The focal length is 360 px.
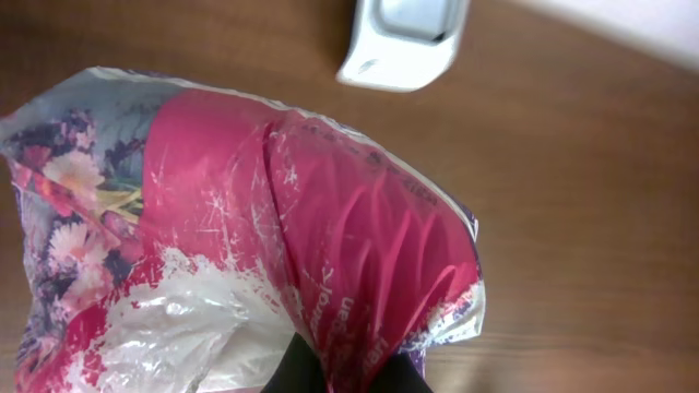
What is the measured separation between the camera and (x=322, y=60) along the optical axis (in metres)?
0.338

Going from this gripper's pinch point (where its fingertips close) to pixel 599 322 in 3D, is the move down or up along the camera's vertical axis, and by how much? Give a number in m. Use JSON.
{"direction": "down", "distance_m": 0.135}

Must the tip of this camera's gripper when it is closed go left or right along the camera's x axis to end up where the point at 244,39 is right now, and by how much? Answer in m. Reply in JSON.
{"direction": "left", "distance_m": 0.094}

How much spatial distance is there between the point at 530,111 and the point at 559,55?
86mm

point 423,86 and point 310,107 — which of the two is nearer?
point 310,107

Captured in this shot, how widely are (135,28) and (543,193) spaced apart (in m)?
0.456

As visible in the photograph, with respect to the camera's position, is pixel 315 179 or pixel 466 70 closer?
pixel 315 179

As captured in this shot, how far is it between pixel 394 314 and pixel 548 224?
1.430 feet

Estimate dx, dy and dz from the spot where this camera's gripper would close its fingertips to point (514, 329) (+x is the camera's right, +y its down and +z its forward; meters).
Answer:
(0.199, 0.126, 0.331)

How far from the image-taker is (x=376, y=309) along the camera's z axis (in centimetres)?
7.2

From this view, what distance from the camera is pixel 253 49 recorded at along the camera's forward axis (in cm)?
31.7

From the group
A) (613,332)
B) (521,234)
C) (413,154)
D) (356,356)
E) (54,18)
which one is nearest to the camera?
(356,356)

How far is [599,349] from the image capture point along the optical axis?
0.475m

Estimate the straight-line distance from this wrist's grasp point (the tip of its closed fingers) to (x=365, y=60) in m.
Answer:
0.253

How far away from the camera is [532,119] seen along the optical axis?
1.389 feet

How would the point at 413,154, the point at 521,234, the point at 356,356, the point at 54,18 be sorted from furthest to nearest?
1. the point at 521,234
2. the point at 413,154
3. the point at 54,18
4. the point at 356,356

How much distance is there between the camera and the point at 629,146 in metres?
0.480

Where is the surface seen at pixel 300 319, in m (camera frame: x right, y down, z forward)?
(-0.011, 0.026, 0.076)

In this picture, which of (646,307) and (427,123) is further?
(646,307)

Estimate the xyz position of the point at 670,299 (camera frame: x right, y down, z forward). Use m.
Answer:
(0.473, 0.152, 0.520)

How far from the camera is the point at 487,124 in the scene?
40.2 cm

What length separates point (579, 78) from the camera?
0.446 m

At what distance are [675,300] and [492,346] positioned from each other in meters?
0.338

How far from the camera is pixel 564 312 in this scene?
0.451m

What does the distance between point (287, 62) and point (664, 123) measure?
53.7cm

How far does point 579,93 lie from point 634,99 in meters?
0.102

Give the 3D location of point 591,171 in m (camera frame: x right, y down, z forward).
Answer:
(0.313, -0.033, 0.458)
